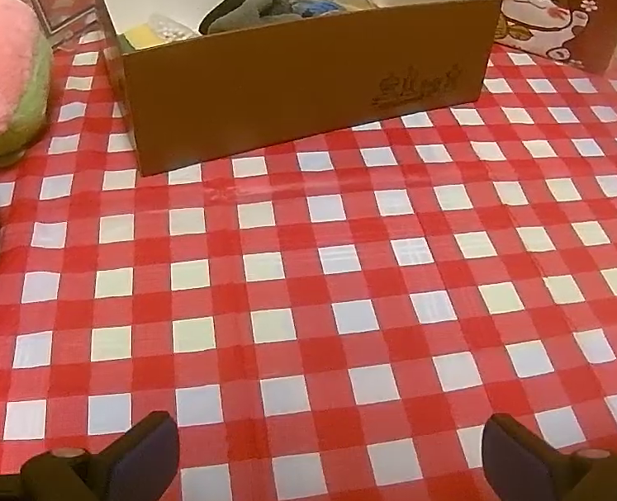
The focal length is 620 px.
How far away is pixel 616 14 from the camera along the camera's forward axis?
23.43 inches

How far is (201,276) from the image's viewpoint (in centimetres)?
43.8

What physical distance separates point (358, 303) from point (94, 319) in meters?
0.18

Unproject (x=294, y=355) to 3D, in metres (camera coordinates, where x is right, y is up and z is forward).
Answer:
(-0.009, -0.067, 0.392)

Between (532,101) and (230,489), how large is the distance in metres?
0.50

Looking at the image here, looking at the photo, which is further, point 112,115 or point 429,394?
point 112,115

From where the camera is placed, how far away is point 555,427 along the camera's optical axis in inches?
13.93

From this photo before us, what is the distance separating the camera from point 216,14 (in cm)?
55.7

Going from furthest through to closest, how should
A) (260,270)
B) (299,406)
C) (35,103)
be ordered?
1. (35,103)
2. (260,270)
3. (299,406)

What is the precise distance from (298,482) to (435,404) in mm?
100

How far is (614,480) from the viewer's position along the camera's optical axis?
78 mm

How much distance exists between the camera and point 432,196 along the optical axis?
50.4 centimetres

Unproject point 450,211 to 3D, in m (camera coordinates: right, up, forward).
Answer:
(0.116, 0.032, 0.494)

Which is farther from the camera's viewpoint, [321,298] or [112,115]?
[112,115]

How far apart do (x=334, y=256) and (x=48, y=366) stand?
8.62 inches

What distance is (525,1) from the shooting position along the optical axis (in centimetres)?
63.7

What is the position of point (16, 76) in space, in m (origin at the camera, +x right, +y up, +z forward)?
(-0.247, 0.149, 0.466)

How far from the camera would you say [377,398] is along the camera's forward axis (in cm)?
37.1

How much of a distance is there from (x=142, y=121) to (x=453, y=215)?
10.21 inches

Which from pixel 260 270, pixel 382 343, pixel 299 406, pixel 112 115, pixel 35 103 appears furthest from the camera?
pixel 112 115

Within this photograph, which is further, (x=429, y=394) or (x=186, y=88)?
(x=186, y=88)

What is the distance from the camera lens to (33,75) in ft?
1.60

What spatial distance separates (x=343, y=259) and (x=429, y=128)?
19.0 centimetres
